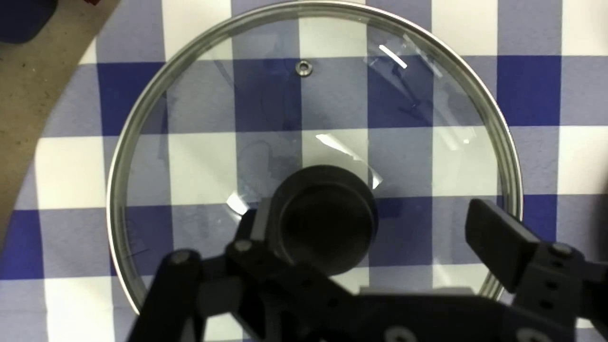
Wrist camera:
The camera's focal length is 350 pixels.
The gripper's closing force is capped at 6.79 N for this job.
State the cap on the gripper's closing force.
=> The gripper's closing force is capped at 6.79 N.
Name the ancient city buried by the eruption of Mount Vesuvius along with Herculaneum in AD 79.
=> Pompeii
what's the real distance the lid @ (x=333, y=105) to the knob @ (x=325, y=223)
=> 79 millimetres.
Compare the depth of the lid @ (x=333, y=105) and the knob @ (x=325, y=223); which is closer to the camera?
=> The knob.
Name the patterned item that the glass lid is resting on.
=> A blue and white checkered cloth
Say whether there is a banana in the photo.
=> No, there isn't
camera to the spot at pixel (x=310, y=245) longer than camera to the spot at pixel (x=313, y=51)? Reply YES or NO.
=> NO.
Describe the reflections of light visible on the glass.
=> Small, bright white glints
